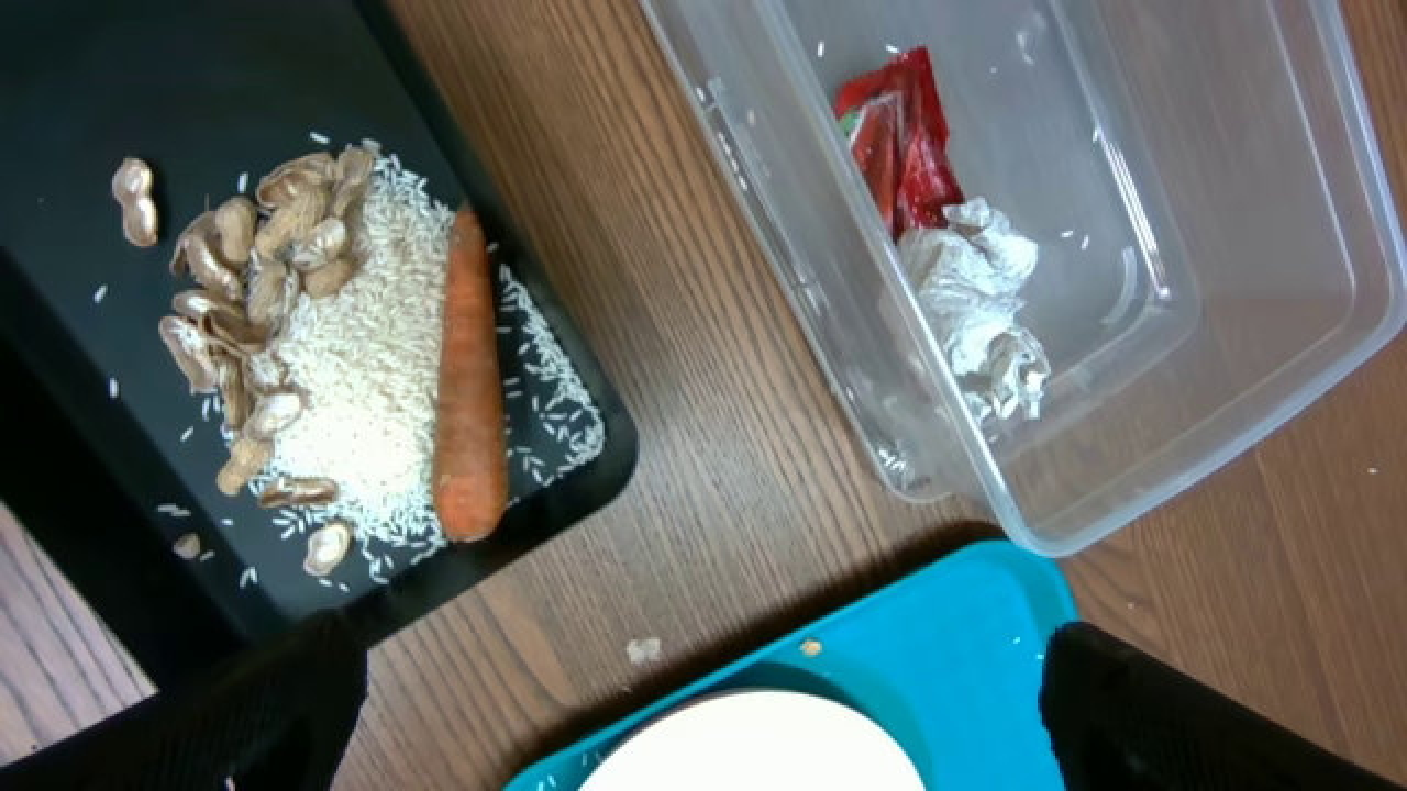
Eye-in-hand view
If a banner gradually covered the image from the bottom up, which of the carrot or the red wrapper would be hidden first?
the carrot
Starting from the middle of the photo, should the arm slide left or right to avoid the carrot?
right
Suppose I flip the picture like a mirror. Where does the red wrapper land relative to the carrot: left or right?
left
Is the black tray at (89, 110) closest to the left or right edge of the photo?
left
